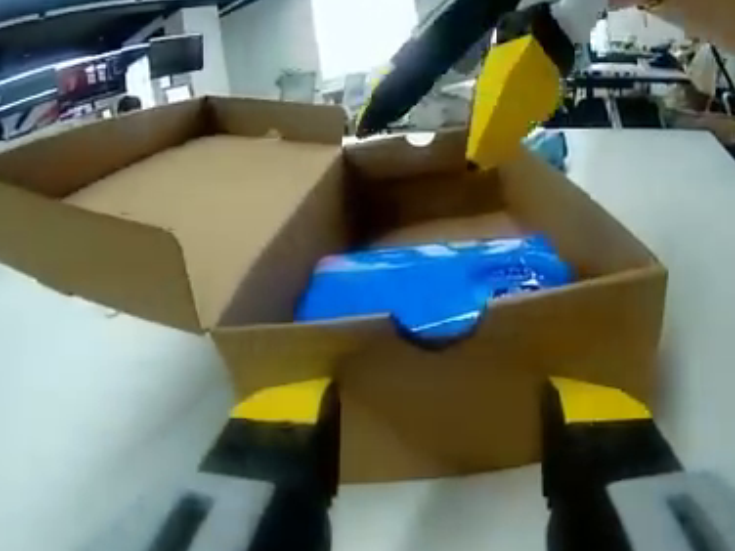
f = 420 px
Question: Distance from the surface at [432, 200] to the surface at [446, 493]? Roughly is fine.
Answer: 29 cm

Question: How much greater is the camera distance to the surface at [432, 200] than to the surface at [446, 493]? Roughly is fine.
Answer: 24 cm

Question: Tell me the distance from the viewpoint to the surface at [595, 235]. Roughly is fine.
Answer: 18 cm

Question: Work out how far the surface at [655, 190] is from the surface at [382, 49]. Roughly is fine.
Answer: 479 cm

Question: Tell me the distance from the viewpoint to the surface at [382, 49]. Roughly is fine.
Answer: 440 cm

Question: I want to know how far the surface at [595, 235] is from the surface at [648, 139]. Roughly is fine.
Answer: 56 cm

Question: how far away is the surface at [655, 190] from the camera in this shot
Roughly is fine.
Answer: 38 cm

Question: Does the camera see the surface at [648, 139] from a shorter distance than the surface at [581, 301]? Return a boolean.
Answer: false

